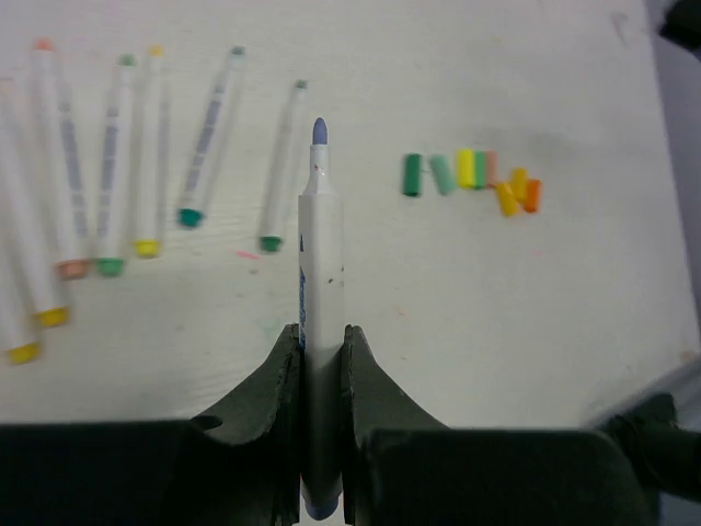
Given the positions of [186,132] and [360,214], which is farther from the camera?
[360,214]

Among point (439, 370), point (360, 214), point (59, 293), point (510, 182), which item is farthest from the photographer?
point (510, 182)

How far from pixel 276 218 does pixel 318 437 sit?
0.527 feet

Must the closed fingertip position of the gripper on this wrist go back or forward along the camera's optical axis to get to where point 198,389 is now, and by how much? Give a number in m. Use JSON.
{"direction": "forward", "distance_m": 0.077}

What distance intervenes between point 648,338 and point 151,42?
57.3 centimetres

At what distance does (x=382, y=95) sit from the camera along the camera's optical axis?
1.030 feet

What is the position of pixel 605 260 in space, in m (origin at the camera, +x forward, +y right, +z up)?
(0.464, 0.271, 0.007)

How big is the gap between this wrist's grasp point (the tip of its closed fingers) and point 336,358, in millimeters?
36

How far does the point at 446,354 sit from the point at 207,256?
18.8 cm

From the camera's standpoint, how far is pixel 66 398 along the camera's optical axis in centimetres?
19.3

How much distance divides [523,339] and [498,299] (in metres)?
0.046

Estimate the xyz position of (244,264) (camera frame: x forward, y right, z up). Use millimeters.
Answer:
(245, -65, 1)

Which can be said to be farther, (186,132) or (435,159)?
(435,159)

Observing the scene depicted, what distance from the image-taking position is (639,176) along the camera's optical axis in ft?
1.733

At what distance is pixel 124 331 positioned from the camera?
20.8cm

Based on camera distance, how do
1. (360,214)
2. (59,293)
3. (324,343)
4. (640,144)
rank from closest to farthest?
(324,343)
(59,293)
(360,214)
(640,144)

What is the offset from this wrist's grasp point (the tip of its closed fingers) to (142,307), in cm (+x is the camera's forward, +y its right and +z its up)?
(6.6, -10.0, 0.4)

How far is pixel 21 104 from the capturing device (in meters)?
0.192

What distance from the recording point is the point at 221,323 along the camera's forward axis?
0.770 feet

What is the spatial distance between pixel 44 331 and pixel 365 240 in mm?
185

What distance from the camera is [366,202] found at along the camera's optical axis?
0.296 m

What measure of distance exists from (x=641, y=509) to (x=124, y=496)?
0.037 metres

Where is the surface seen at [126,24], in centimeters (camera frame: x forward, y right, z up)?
(22.3, -12.2, 12.7)

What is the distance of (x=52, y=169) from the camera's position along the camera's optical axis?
19.3cm

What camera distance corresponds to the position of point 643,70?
0.569 metres

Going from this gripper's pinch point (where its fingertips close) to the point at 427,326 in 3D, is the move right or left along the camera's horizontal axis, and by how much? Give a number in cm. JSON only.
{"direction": "right", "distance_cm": 6.0}

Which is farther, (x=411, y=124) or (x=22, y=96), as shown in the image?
(x=411, y=124)
